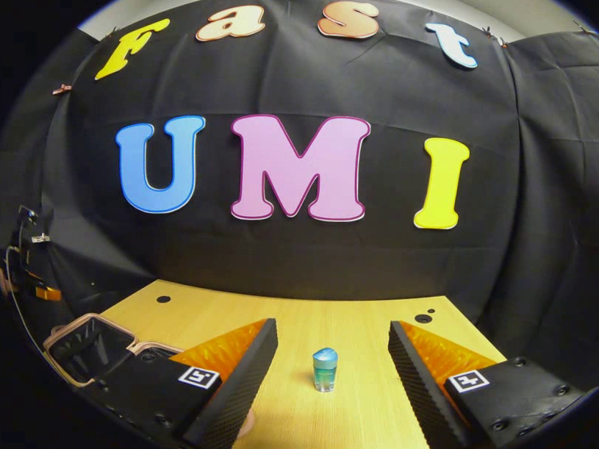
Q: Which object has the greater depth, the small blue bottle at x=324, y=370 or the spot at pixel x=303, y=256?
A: The spot at pixel x=303, y=256.
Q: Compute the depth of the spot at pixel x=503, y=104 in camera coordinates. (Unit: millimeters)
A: 484 mm.
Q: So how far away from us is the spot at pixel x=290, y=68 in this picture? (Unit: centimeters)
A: 50.8 cm.
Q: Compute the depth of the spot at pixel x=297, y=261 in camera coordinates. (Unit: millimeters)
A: 681 mm.
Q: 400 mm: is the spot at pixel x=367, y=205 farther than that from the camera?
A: Yes.
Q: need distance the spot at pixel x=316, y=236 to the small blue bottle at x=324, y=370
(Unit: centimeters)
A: 40.5 cm.
